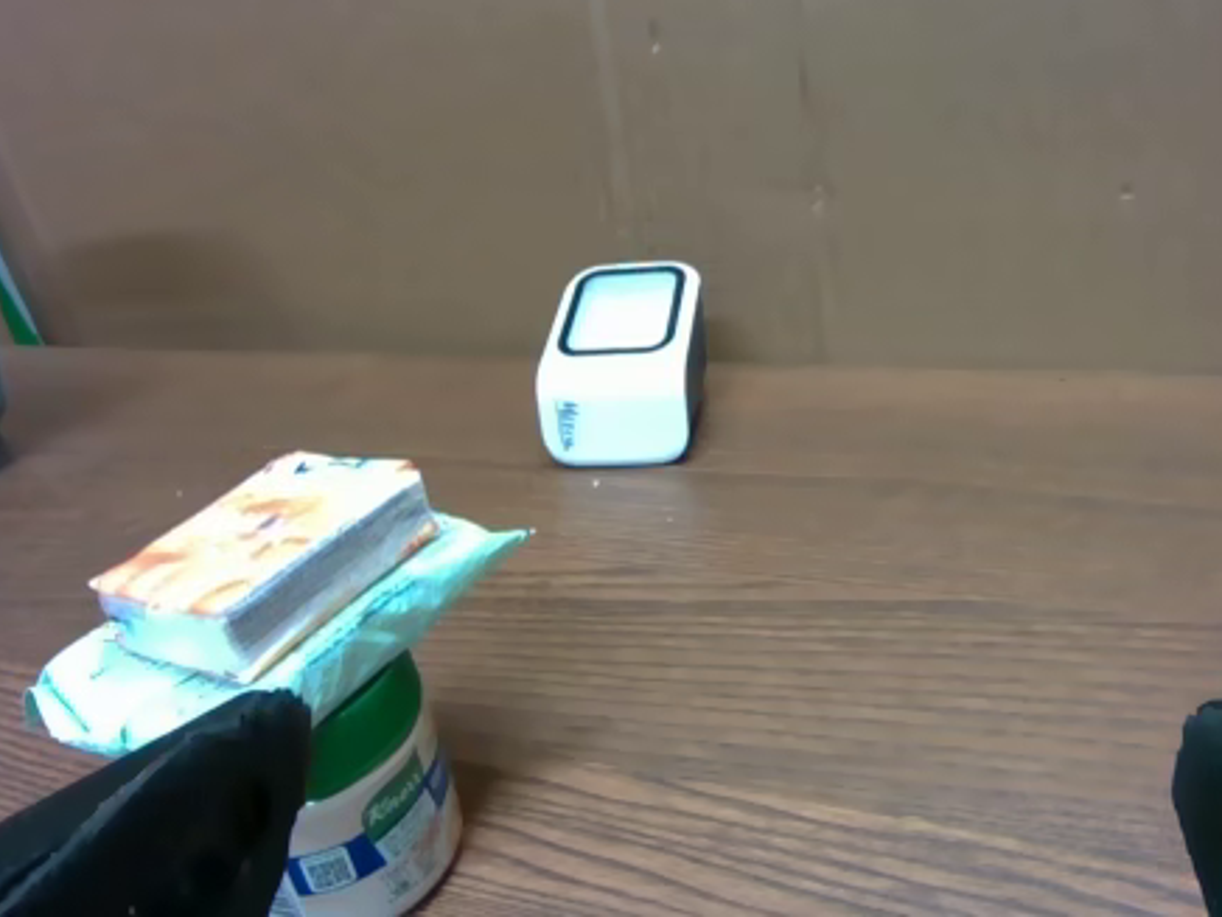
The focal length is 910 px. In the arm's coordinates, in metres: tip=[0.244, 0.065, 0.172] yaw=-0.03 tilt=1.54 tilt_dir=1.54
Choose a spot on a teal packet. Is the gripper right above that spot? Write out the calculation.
Teal packet: pixel (110, 696)
Spot straight below the gripper: below the image
Gap right in the image ~ -0.172 m
Gap up in the image ~ 0.105 m
Image right, in the arm's axes = (cos(yaw), sin(yaw)) = (cos(-0.03), sin(-0.03)) = (1.000, -0.030)
Image up, in the arm's axes = (-sin(yaw), cos(yaw)) = (0.030, 1.000)
Move = gap right * image right + gap up * image up = -0.172 * (1.000, -0.030) + 0.105 * (0.030, 1.000) = (-0.169, 0.110) m
New position = tip + move = (0.244, 0.065) + (-0.169, 0.110) = (0.075, 0.175) m
Length of the move = sqrt((-0.169)**2 + 0.110**2) = 0.202 m
Lined up (within 0.02 m)? 0.202 >= 0.02, so no
